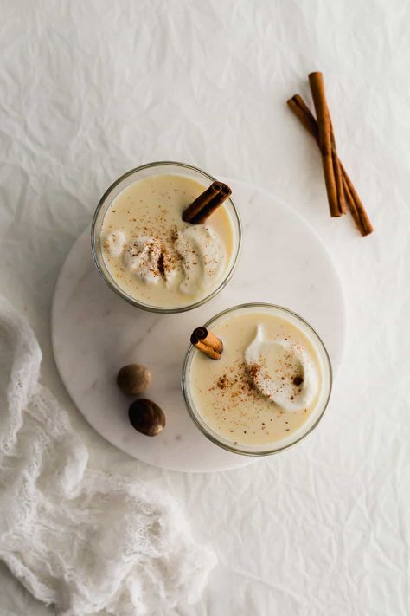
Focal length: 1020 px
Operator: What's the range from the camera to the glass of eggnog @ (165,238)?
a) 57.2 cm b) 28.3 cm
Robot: a)
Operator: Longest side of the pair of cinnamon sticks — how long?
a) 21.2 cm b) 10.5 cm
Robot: b)
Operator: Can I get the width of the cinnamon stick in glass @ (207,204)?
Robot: 1.2 cm
